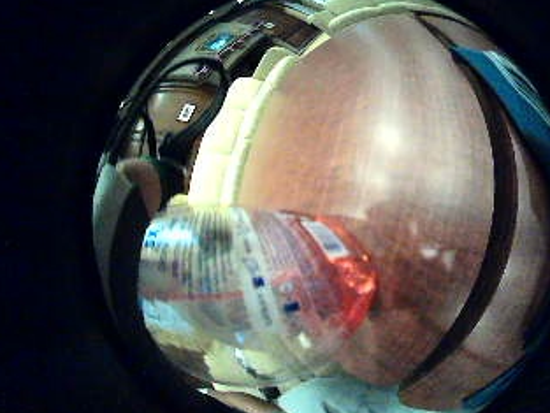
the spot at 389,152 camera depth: 7.6 cm
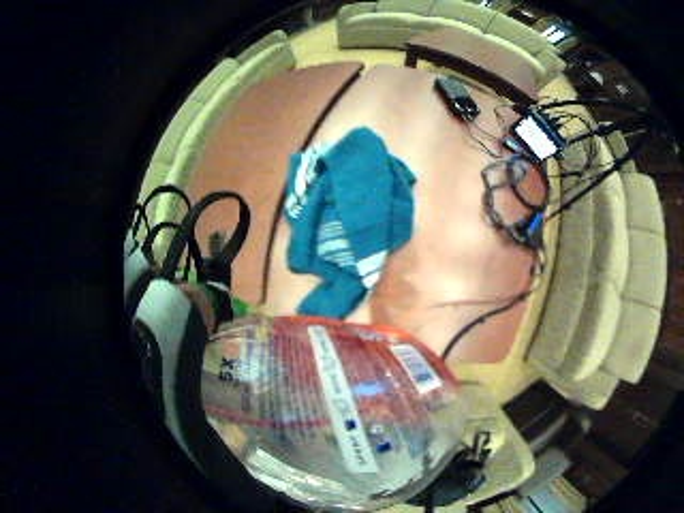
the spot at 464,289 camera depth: 31.5 cm
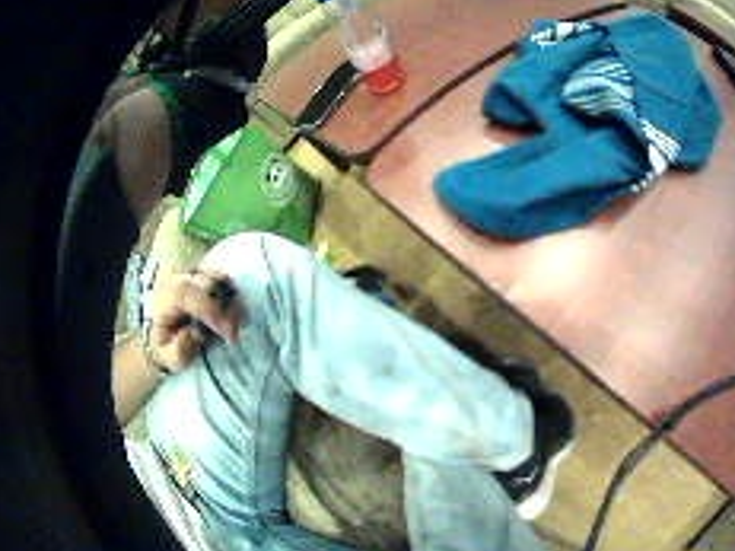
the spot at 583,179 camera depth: 11.2 cm
